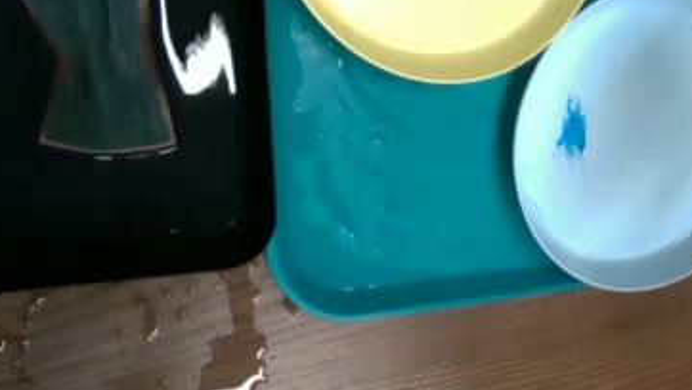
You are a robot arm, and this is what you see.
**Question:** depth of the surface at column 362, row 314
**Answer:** The range from the camera to the surface at column 362, row 314 is 14 in.

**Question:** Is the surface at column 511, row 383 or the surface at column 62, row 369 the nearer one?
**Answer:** Between the surface at column 511, row 383 and the surface at column 62, row 369, the lens is nearest to the surface at column 62, row 369.

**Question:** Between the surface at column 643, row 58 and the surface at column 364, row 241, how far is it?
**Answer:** Straight-line distance, the surface at column 364, row 241 to the surface at column 643, row 58: 8 in.

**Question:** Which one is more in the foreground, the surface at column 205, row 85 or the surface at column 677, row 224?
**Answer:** For the surface at column 205, row 85 versus the surface at column 677, row 224, closer to the camera is the surface at column 205, row 85.

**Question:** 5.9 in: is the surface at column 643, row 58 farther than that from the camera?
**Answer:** yes

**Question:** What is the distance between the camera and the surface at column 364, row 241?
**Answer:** The camera is separated from the surface at column 364, row 241 by 14 in.

